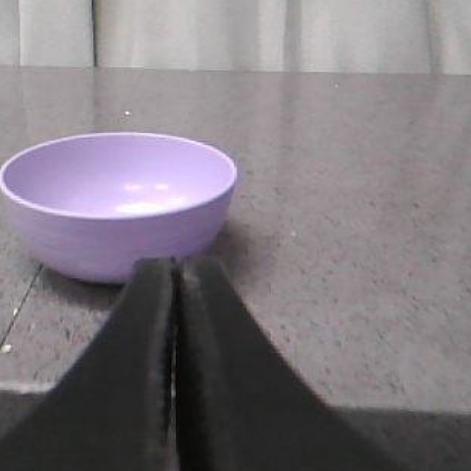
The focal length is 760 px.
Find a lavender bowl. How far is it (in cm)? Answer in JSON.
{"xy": [100, 202], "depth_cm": 47.4}
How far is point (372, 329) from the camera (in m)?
0.379
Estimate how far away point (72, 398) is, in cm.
7.7
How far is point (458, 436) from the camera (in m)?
0.325
